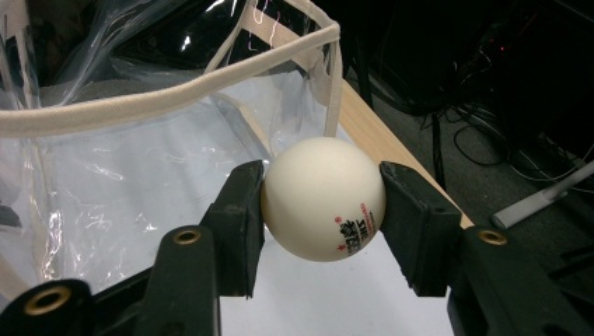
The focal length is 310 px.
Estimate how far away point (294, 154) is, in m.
0.091
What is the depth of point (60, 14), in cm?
25.0
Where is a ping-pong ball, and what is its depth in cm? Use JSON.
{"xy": [322, 196], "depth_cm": 8.2}
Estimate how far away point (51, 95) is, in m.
0.291
